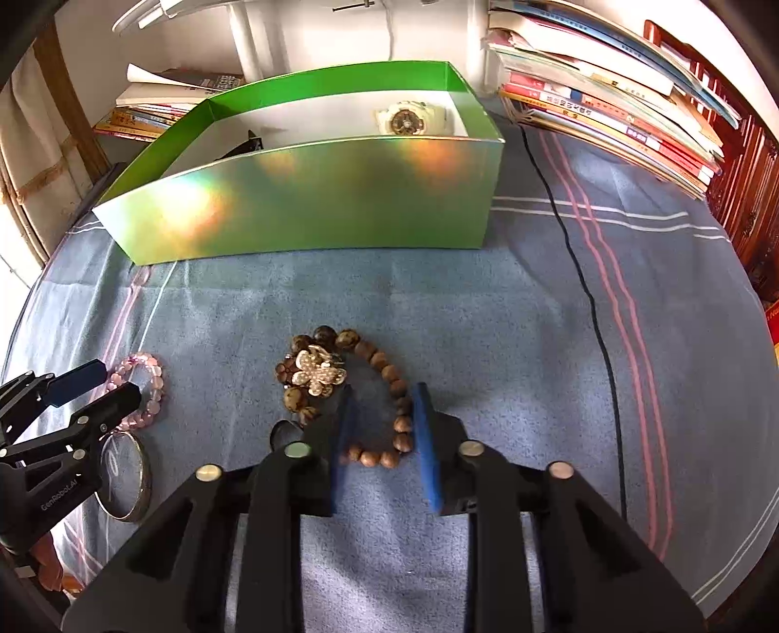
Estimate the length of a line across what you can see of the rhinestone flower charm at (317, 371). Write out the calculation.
Real span: about 2.1 cm
Opposite edges: (296, 358), (337, 384)
Apparent span = sqrt((337 - 296)^2 + (384 - 358)^2) = 49 px
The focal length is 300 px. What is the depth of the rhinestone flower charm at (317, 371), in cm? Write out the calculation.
Depth = focal length * real span / apparent span = 300 * 2.1 / 49 = 12.9 cm
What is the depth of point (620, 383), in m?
0.12
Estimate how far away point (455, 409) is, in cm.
12.4
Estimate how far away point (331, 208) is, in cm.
14.8
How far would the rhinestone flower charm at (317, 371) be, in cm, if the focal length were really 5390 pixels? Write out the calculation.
Depth = focal length * real span / apparent span = 5390 * 2.1 / 49 = 231.0 cm
